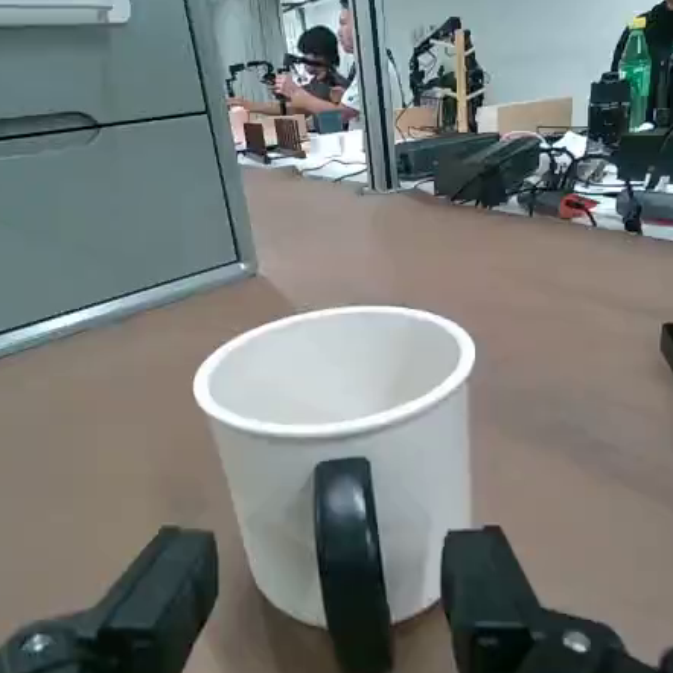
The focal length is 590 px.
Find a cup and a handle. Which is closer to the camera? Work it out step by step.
Cup: pixel (337, 405), depth ~ 25.6 cm
Handle: pixel (346, 527), depth ~ 14.9 cm
Compare the depths: 14.9 < 25.6
Closer: handle
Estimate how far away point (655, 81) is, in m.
1.23
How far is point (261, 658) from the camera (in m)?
0.20
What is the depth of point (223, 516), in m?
0.27
